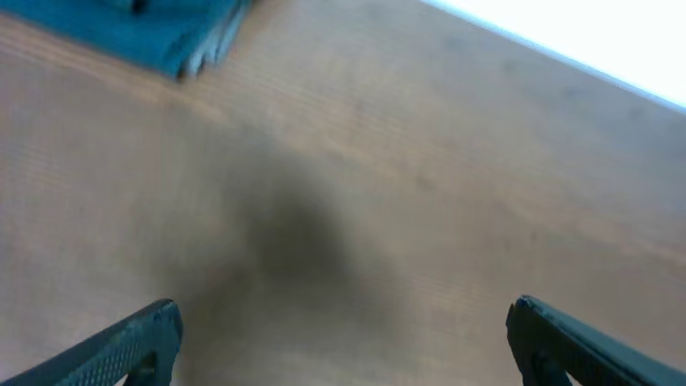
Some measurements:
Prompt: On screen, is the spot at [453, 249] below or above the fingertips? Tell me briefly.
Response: The spot at [453, 249] appears above the fingertips in the image.

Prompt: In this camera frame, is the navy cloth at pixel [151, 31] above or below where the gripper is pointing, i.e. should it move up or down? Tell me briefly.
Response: Direction: up.

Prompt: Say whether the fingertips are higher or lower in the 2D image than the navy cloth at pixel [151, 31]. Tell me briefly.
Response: The fingertips are lower in the 2D image.

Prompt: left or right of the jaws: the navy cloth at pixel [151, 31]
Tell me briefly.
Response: left

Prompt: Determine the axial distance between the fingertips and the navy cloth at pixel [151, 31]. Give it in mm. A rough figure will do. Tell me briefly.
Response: Something like 218 millimeters.

